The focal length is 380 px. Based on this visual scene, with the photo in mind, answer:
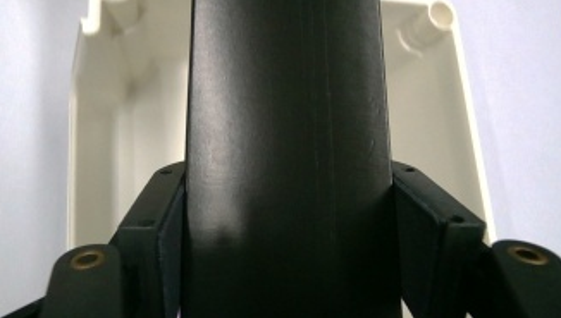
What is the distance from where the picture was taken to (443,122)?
225 mm

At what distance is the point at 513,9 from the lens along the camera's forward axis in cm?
36.3

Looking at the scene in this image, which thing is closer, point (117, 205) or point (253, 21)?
point (253, 21)

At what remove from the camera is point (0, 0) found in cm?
21.5

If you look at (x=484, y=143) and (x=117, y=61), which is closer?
(x=117, y=61)

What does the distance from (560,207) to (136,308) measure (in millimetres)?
380

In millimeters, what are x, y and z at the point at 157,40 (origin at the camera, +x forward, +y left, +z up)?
(213, 72, 69)

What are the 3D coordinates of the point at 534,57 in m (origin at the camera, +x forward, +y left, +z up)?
(0.361, -0.232, 0.093)

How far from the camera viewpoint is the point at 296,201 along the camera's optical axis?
8.4 centimetres

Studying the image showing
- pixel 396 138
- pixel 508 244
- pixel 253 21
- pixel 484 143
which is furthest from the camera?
pixel 484 143

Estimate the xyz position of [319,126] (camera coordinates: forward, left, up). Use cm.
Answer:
(8.7, -0.9, 0.8)

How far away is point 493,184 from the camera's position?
1.048ft

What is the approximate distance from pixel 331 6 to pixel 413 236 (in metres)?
0.057

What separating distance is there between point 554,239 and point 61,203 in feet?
1.249

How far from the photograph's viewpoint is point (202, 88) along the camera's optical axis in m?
0.087

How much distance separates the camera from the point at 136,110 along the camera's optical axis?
0.230 metres

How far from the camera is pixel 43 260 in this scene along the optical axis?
0.659 ft

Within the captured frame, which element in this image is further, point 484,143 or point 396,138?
point 484,143

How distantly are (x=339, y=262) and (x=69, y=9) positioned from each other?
239 mm

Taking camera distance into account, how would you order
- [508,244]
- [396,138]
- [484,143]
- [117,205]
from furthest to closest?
[484,143]
[396,138]
[117,205]
[508,244]

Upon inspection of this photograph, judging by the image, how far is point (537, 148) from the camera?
0.343 metres

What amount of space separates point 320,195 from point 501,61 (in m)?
0.335

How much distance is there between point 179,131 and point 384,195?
17.6cm
